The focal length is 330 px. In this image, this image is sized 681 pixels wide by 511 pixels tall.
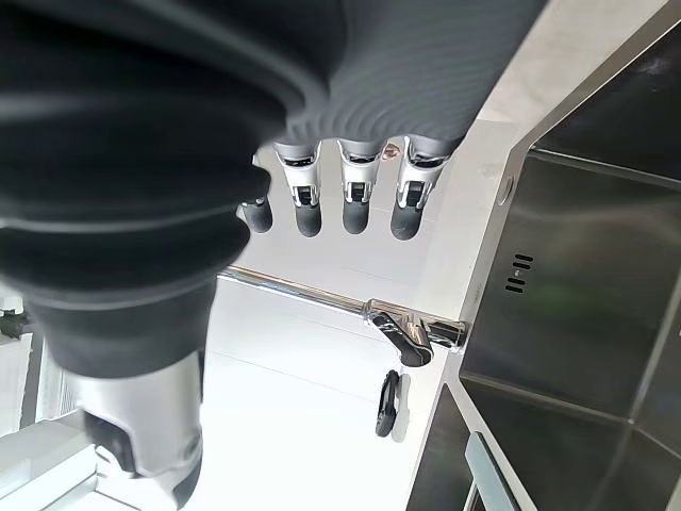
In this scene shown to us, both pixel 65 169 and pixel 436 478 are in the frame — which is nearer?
pixel 65 169

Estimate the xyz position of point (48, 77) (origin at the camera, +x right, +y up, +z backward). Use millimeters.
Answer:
(-32, 23, -39)

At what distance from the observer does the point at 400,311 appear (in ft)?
1.444

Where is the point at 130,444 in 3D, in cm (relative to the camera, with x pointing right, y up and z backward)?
(-3.7, -3.3, -6.4)

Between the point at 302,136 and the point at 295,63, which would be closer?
the point at 295,63

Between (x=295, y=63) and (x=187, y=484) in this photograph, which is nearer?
(x=295, y=63)

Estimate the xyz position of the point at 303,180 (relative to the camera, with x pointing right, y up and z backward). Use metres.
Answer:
(-0.010, 0.048, -0.174)

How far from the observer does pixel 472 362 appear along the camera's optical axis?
1.366 feet

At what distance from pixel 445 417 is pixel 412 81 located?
496mm

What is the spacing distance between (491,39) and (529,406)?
419 mm

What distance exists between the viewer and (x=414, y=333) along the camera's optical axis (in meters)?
0.413

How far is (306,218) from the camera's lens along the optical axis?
204 millimetres

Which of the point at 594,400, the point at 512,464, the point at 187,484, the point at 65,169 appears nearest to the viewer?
the point at 65,169

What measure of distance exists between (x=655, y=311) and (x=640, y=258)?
0.206 feet

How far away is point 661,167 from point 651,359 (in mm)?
210

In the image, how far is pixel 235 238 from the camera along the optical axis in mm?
65

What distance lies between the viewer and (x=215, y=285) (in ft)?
0.218

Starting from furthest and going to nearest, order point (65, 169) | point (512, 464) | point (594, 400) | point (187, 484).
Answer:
point (594, 400) → point (512, 464) → point (187, 484) → point (65, 169)

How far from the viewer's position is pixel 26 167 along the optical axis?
0.042 meters

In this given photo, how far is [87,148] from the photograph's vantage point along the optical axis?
0.142 feet

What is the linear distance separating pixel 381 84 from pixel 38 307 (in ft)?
0.242

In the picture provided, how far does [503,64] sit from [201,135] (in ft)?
0.203

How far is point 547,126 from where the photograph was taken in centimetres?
32.1
